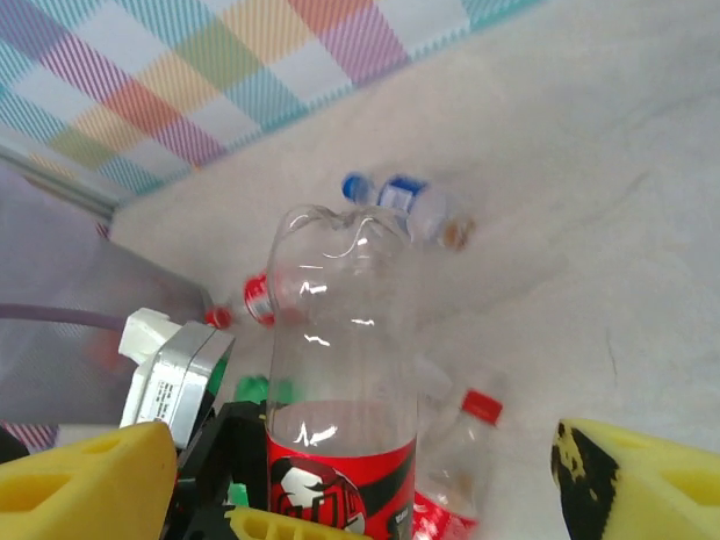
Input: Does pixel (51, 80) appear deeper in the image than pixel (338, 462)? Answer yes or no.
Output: yes
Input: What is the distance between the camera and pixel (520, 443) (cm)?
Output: about 35.7 centimeters
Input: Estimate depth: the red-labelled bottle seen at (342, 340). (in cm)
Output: about 19.3 centimeters
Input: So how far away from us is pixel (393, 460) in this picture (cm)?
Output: about 19.3 centimeters
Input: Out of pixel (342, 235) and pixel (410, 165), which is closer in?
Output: pixel (342, 235)
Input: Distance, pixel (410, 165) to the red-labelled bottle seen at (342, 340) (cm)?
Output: about 36.6 centimeters
